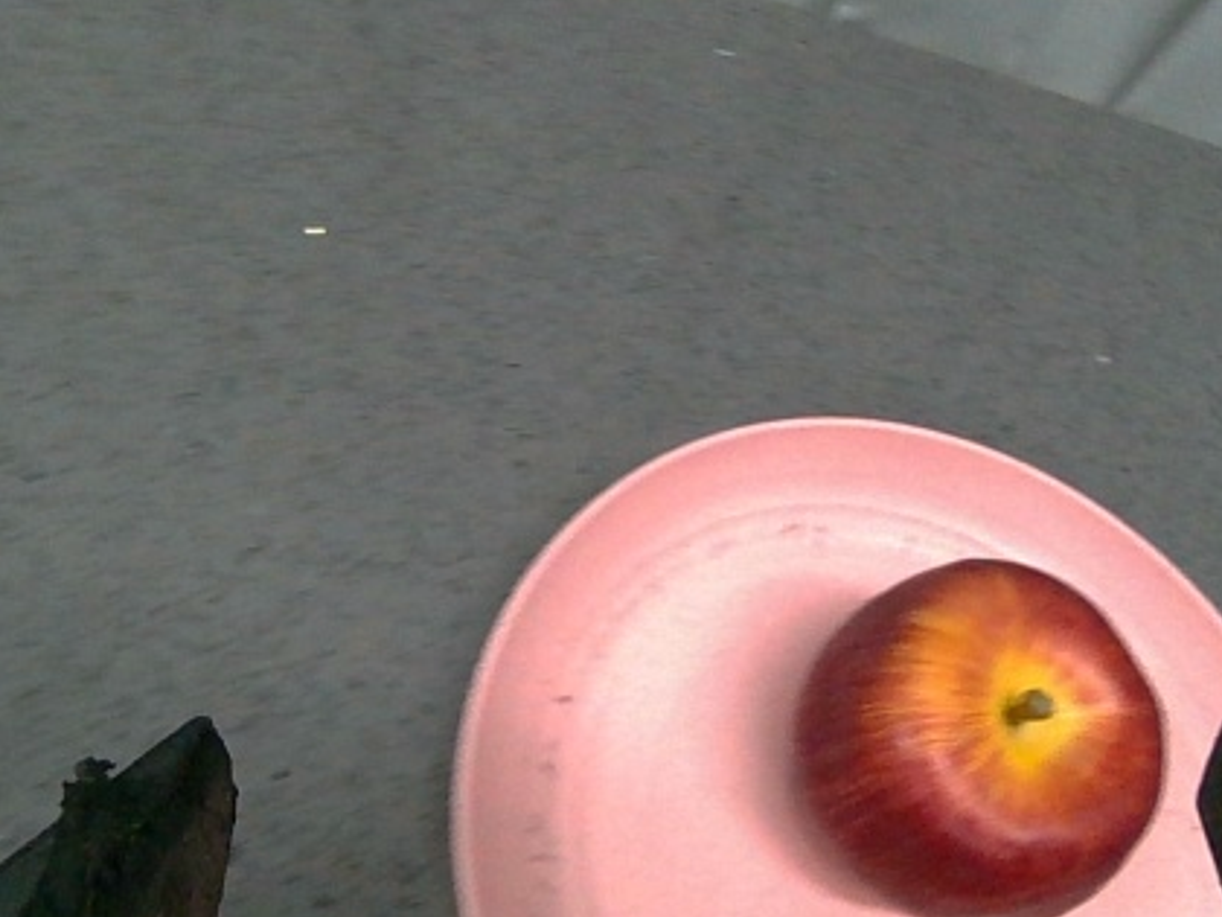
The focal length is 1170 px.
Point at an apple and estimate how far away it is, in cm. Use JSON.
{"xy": [981, 729], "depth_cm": 23.6}
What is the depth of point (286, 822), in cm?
27.4
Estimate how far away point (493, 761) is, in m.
0.266
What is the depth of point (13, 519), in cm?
29.9
